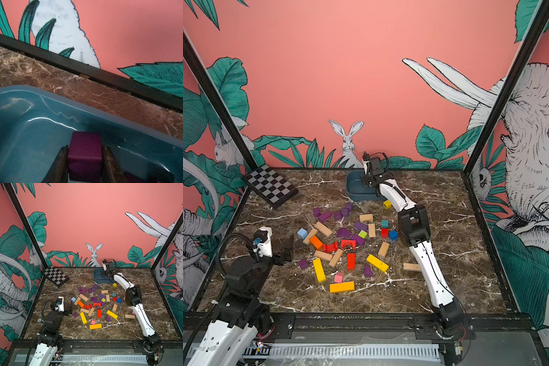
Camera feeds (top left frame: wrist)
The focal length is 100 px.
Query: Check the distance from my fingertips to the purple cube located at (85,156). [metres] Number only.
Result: 0.017
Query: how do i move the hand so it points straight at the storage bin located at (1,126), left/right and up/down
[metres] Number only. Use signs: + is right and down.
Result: [-0.093, -0.005]
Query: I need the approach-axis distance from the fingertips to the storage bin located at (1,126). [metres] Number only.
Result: 0.025
